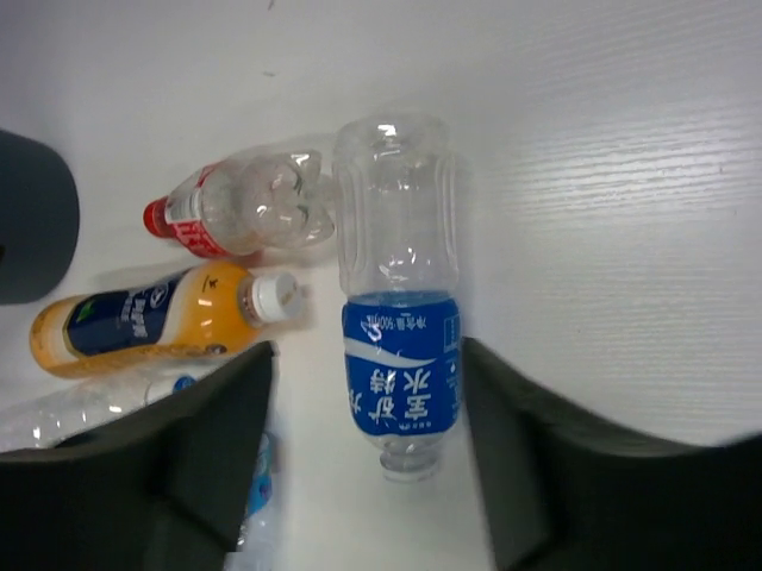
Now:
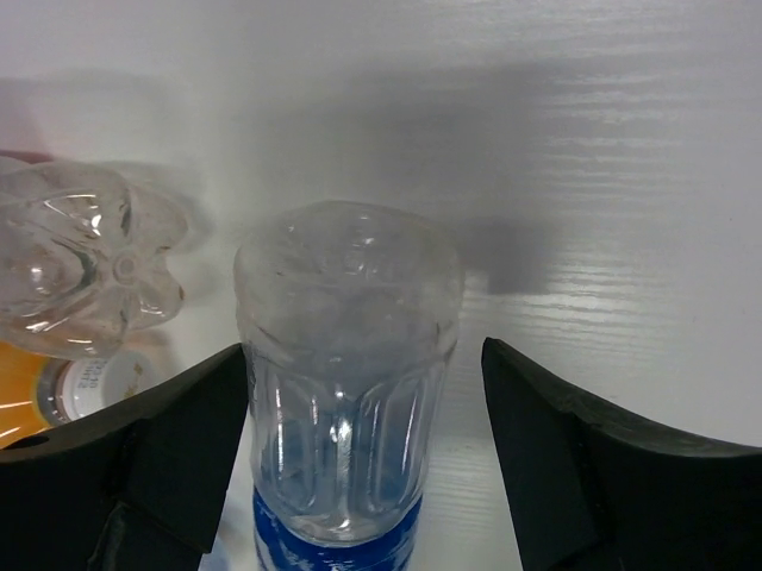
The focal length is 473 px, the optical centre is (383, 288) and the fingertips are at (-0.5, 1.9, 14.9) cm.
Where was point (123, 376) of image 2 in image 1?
[285, 286]
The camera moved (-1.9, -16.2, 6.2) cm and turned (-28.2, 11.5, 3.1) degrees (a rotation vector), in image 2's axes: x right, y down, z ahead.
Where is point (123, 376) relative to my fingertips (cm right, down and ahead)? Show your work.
Match in image 1: (285, 286)
Lens distortion: small
Without the rotation = (285, 286) rotated by (28.2, -11.5, -3.1) degrees = (149, 31)
Parallax in y = 31 - 376 = -345 px
Pixels from centre = 31 - 288 = -257 px
Depth = (focal length * move down - pixels from centre * move ahead) / parallax = (473 * (-16.2) - (-257) * 6.2) / (-345) = (-7662.6 - (-1593.4)) / (-345) = -6069.2 / (-345) = 17.6 cm
Right of the camera = (x - centre x) * depth / focal length = (123 - 383) * 17.6 / 473 = -9.7 cm
Down from the camera = (y - centre y) * depth / focal length = (376 - 288) * 17.6 / 473 = 3.3 cm
Offset = (right, down, depth) - fingertips = (-9.7, 3.3, 17.6) - (-0.5, 1.9, 14.9) = (-9.2, 1.4, 2.7) cm
Is that point where the fingertips would close? no
